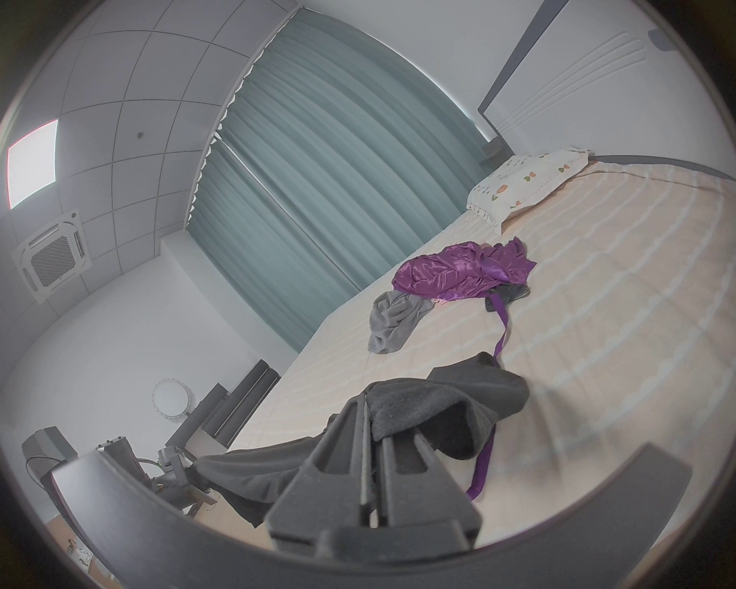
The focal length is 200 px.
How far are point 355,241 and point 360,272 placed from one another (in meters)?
0.304

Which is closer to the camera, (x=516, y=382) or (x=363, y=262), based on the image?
(x=516, y=382)

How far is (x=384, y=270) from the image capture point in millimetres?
1853

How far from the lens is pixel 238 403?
1.985 meters

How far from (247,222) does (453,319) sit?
2.413 m

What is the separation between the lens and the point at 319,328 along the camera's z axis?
167.7 centimetres

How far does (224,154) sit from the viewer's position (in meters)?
1.645

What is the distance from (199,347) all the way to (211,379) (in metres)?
0.470

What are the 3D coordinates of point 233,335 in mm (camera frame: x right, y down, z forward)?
(-1851, 561, 2403)

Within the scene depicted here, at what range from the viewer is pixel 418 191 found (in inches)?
56.38

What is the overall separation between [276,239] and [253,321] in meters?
1.347

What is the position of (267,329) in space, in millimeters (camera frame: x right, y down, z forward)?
(-1484, 505, 2738)

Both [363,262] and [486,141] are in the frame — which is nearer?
[486,141]

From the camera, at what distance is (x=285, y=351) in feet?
9.104

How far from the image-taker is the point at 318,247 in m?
1.922

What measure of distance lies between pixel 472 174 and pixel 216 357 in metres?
3.555

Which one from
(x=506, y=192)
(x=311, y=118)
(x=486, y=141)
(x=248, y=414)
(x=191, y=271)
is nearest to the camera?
(x=506, y=192)

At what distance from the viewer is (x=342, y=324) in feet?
4.025

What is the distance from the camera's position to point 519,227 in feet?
1.633

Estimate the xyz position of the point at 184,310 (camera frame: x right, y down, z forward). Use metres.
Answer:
(-2.629, 0.220, 2.227)

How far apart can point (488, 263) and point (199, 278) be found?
326.1 centimetres

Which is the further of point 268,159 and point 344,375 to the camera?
point 268,159

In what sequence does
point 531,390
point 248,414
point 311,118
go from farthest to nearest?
point 248,414
point 311,118
point 531,390
